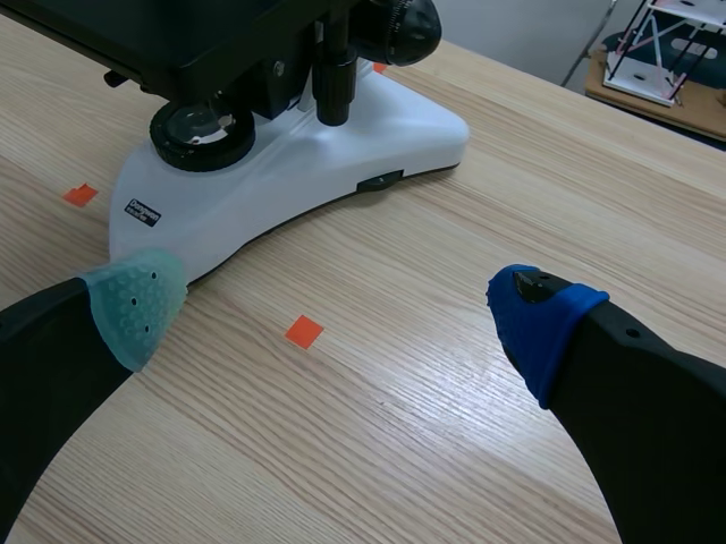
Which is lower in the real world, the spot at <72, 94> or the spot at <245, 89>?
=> The spot at <72, 94>.
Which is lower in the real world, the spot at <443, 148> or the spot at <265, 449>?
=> The spot at <265, 449>.
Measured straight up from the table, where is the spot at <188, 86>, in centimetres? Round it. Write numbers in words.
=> Eighteen centimetres.
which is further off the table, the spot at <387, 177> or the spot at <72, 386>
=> The spot at <72, 386>.
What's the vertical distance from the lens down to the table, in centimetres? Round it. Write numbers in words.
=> Twenty-eight centimetres.
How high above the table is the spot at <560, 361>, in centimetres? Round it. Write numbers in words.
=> Nineteen centimetres.
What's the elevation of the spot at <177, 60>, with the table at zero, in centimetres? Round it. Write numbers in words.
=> Eighteen centimetres.
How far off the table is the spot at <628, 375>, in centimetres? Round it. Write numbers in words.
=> Twenty-one centimetres.
